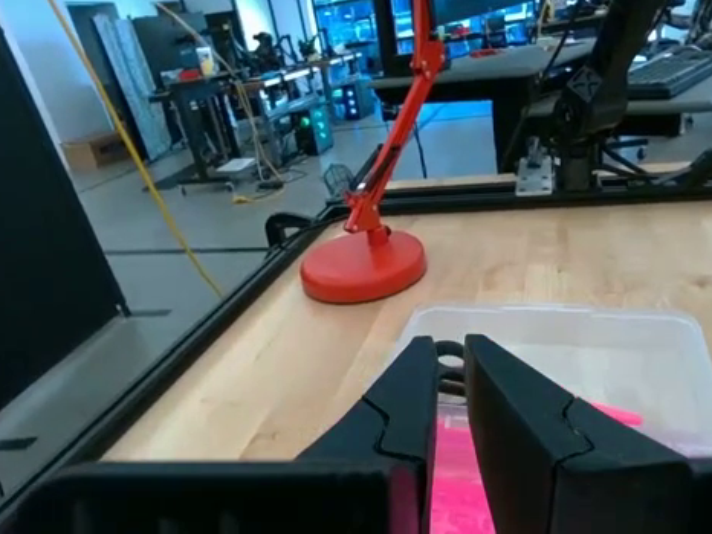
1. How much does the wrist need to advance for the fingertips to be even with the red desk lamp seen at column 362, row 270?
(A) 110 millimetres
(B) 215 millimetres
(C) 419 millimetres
(C) 419 millimetres
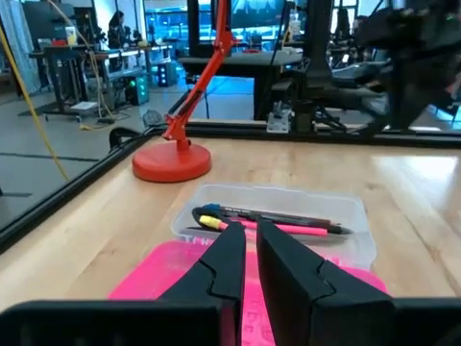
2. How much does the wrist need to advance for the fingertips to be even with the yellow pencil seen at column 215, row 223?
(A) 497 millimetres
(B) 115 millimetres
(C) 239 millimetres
(C) 239 millimetres
